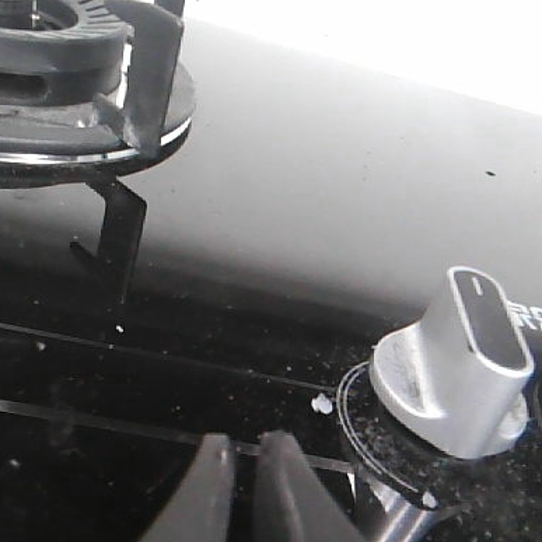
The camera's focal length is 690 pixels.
Operator: Determine whether the silver knob at <460, 359> is wider than 4 inches. (yes/no)
Robot: No
Operator: At what distance from the camera does the silver knob at <460, 359> appear in inches? Tell me briefly.
Robot: The z-distance from the camera to the silver knob at <460, 359> is 6 inches.
